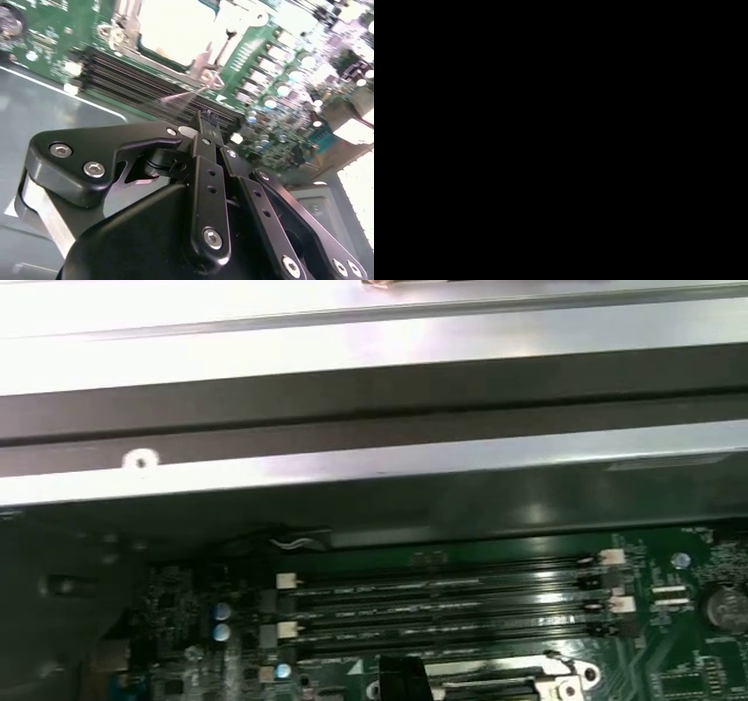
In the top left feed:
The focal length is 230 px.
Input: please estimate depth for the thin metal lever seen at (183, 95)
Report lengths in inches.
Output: ~7.8 in
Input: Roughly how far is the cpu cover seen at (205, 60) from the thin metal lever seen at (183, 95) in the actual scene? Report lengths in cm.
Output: ~4.0 cm
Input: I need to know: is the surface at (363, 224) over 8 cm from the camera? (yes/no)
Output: Yes
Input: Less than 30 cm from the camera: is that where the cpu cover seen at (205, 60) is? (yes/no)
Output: Yes
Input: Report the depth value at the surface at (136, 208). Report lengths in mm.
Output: ~71 mm
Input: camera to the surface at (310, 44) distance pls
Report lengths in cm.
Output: ~15.8 cm
